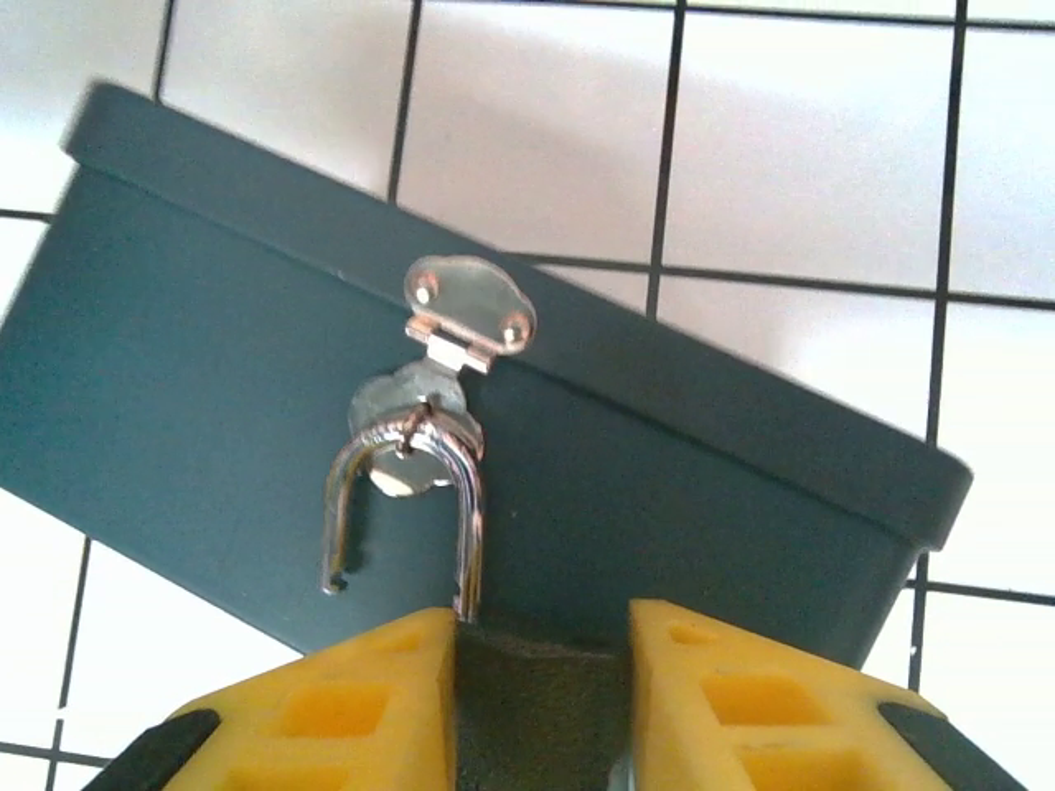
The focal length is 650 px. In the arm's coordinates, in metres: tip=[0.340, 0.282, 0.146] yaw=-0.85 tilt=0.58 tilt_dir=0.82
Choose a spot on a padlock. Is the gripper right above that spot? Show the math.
Padlock: pixel (539, 712)
Where the gripper would land: (541, 642)
Offset right in the image ~ 0.000 m
Offset up in the image ~ -0.007 m
Image right, in the arm's axes = (cos(yaw), sin(yaw)) = (cos(-0.85), sin(-0.85)) = (0.660, -0.751)
Image up, in the arm's axes = (-sin(yaw), cos(yaw)) = (0.751, 0.660)
Move = offset right * image right + offset up * image up = 0.000 * (0.660, -0.751) + (-0.007) * (0.751, 0.660) = (-0.005, -0.005) m
New position = tip + move = (0.340, 0.282) + (-0.005, -0.005) = (0.335, 0.277) m
Length of the move = sqrt((-0.005)**2 + (-0.005)**2) = 0.007 m
Lined up (within 0.02 m)? 0.007 < 0.02, so yes
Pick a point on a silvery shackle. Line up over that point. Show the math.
Silvery shackle: pixel (470, 528)
Where the gripper would land: (541, 642)
Offset right in the image ~ -0.012 m
Offset up in the image ~ 0.016 m
Image right, in the arm's axes = (cos(yaw), sin(yaw)) = (cos(-0.85), sin(-0.85)) = (0.660, -0.751)
Image up, in the arm's axes = (-sin(yaw), cos(yaw)) = (0.751, 0.660)
Move = offset right * image right + offset up * image up = -0.012 * (0.660, -0.751) + 0.016 * (0.751, 0.660) = (0.004, 0.020) m
New position = tip + move = (0.340, 0.282) + (0.004, 0.020) = (0.344, 0.302) m
Length of the move = sqrt(0.004**2 + 0.020**2) = 0.02040 m
Already lined up (within 0.02 m)? 0.02040 >= 0.02, so no
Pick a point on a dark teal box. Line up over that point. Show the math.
Dark teal box: pixel (198, 379)
Where the gripper would land: (541, 642)
Offset right in the image ~ -0.059 m
Offset up in the image ~ 0.042 m
Image right, in the arm's axes = (cos(yaw), sin(yaw)) = (cos(-0.85), sin(-0.85)) = (0.660, -0.751)
Image up, in the arm's axes = (-sin(yaw), cos(yaw)) = (0.751, 0.660)
Move = offset right * image right + offset up * image up = -0.059 * (0.660, -0.751) + 0.042 * (0.751, 0.660) = (-0.007, 0.072) m
New position = tip + move = (0.340, 0.282) + (-0.007, 0.072) = (0.333, 0.354) m
Length of the move = sqrt((-0.007)**2 + 0.072**2) = 0.072 m
Already lined up (within 0.02 m)? 0.072 >= 0.02, so no
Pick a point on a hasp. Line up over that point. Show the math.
Hasp: pixel (470, 310)
Where the gripper would land: (541, 642)
Offset right in the image ~ -0.011 m
Offset up in the image ~ 0.051 m
Image right, in the arm's axes = (cos(yaw), sin(yaw)) = (cos(-0.85), sin(-0.85)) = (0.660, -0.751)
Image up, in the arm's axes = (-sin(yaw), cos(yaw)) = (0.751, 0.660)
Move = offset right * image right + offset up * image up = -0.011 * (0.660, -0.751) + 0.051 * (0.751, 0.660) = (0.031, 0.042) m
New position = tip + move = (0.340, 0.282) + (0.031, 0.042) = (0.371, 0.324) m
Length of the move = sqrt(0.031**2 + 0.042**2) = 0.052 m
Already lined up (within 0.02 m)? 0.052 >= 0.02, so no
